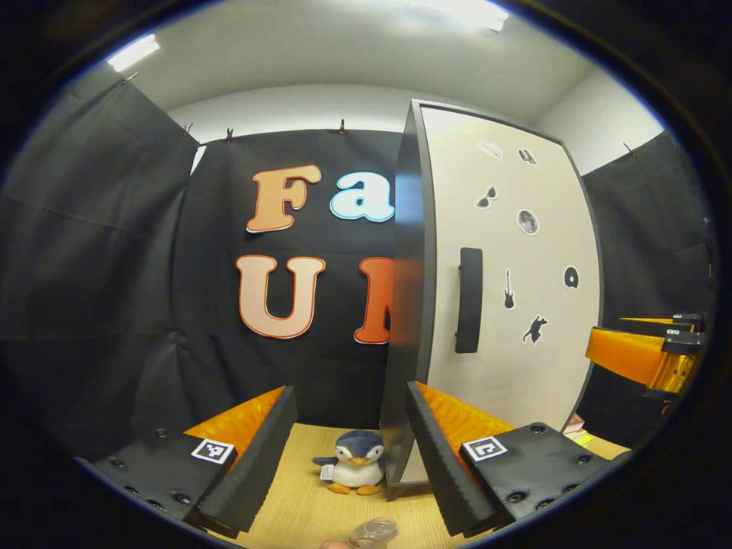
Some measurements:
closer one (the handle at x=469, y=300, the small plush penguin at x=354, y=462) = the handle
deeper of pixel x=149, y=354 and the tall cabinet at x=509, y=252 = pixel x=149, y=354
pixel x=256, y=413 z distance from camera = 9.9 cm
